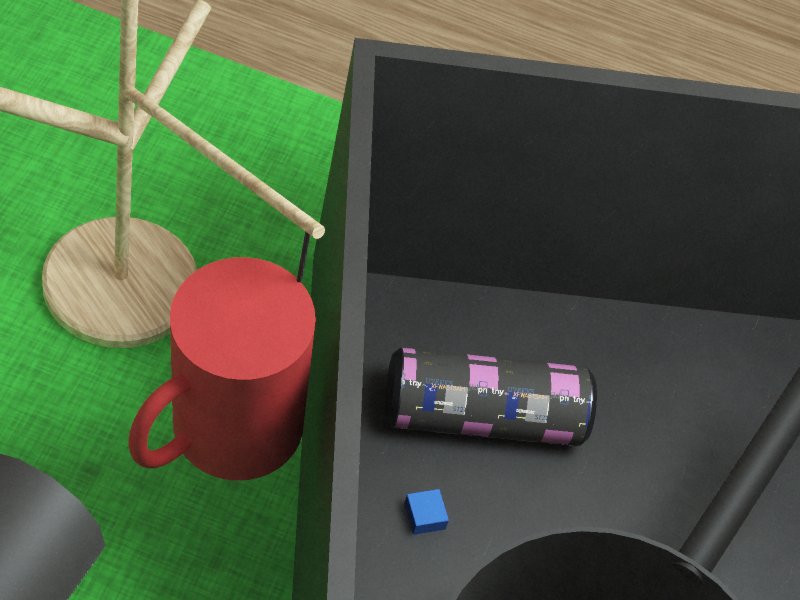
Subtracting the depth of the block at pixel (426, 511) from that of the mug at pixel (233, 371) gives -8.0 inches.
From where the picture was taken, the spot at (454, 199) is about 43.1 inches away.
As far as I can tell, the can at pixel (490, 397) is 41.7 inches from the camera.
